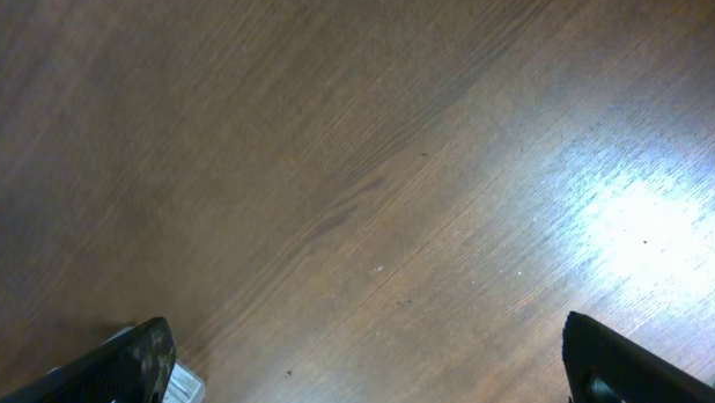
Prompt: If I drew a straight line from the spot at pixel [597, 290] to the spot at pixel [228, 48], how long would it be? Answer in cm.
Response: ~41.7 cm

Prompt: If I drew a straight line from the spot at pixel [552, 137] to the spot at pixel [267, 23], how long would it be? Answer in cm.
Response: ~27.3 cm

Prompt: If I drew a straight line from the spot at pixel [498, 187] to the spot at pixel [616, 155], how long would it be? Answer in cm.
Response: ~10.6 cm

